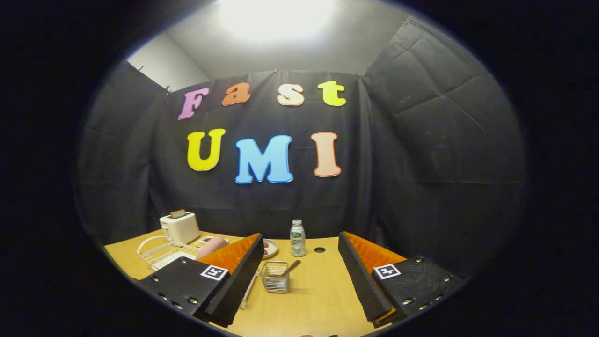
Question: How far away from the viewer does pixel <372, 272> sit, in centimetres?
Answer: Around 6.7 centimetres.

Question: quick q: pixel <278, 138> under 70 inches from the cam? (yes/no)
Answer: Yes.

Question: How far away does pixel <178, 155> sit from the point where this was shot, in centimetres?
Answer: Around 81.3 centimetres.

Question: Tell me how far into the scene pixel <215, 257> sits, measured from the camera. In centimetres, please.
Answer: Around 8.4 centimetres.

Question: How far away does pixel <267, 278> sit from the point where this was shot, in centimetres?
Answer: Around 30.3 centimetres.

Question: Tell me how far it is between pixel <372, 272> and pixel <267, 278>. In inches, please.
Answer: Around 14.3 inches.

